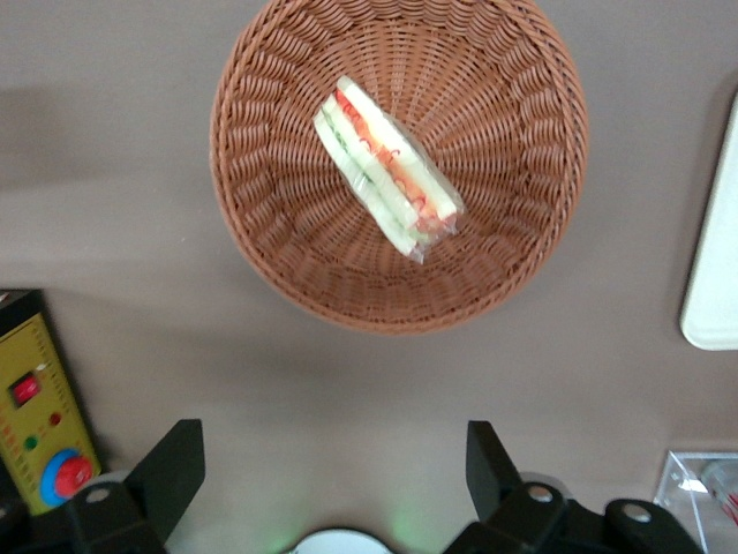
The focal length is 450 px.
How far should the jaws open to grab the sandwich?
(A) 2.2 inches
(B) 0.6 inches
(C) 1.1 inches
(A) 2.2 inches
What distance separates the sandwich from the camera?
(A) 12.1 inches
(B) 29.6 inches
(C) 19.0 inches
(A) 12.1 inches
dist the basket seen at [277, 231] to the sandwich seen at [385, 171]?
(A) 5.5 inches
(B) 3.7 inches
(A) 5.5 inches
